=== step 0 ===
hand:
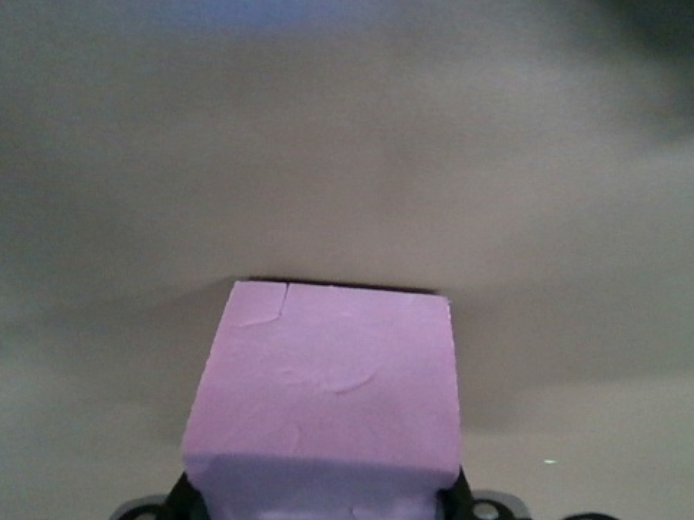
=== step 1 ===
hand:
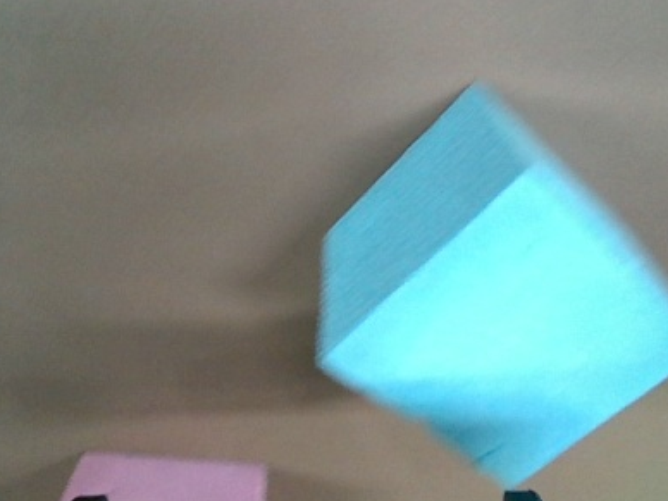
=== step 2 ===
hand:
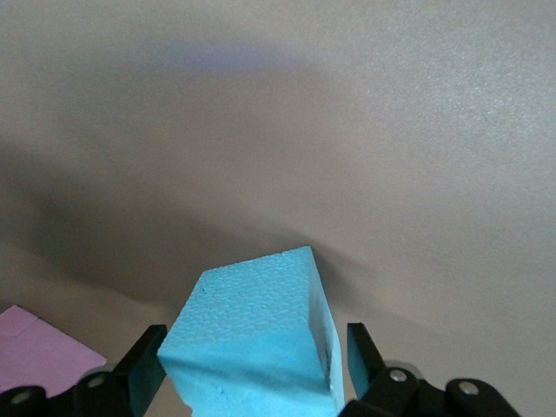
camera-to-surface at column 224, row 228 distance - 165 millimetres.
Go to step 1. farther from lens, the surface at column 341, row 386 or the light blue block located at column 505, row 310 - The surface at column 341, row 386.
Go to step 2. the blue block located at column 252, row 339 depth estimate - 111 millimetres.
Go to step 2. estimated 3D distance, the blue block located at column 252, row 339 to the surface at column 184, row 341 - 27 millimetres.
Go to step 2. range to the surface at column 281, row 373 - 115 millimetres.
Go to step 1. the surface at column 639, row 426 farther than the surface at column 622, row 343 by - 93 millimetres.
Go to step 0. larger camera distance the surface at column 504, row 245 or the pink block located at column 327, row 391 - The surface at column 504, row 245.
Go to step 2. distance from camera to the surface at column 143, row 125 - 150 millimetres.
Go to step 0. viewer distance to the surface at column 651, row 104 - 133 millimetres.
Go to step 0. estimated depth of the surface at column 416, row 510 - 123 millimetres.
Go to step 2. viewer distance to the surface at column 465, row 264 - 161 millimetres.
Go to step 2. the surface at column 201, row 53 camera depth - 137 millimetres.
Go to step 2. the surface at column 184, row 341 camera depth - 120 millimetres.
